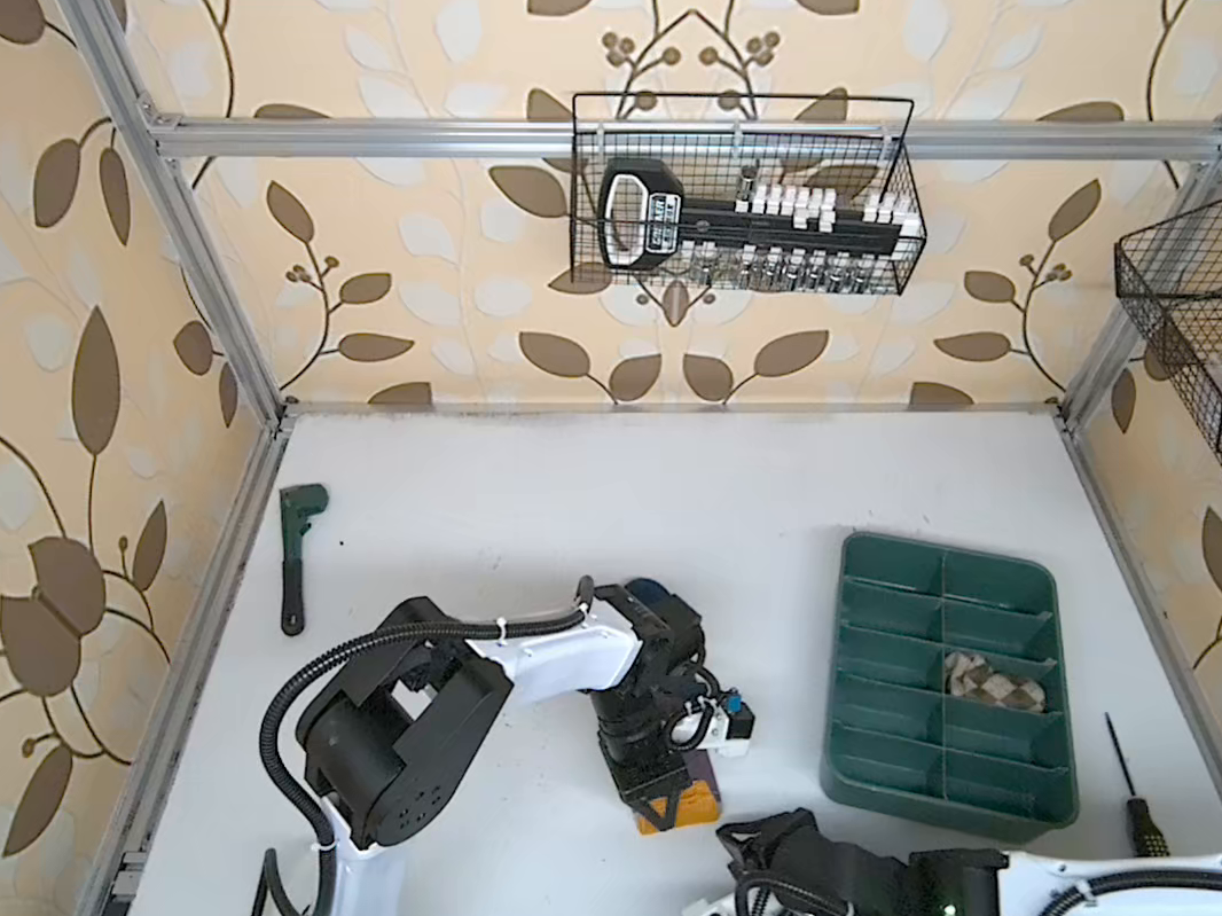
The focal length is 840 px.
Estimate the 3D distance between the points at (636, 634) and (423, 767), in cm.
22.1
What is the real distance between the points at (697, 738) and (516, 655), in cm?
28.7
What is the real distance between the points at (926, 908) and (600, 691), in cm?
28.5
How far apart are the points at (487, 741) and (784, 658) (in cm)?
51.2
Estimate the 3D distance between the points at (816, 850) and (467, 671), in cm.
29.4
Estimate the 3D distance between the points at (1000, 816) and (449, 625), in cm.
54.7
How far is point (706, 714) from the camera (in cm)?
79.3
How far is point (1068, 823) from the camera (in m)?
0.776
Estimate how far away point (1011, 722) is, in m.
0.893
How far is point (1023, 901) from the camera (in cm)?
55.5
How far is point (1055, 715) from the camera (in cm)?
85.6
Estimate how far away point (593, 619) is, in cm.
65.2
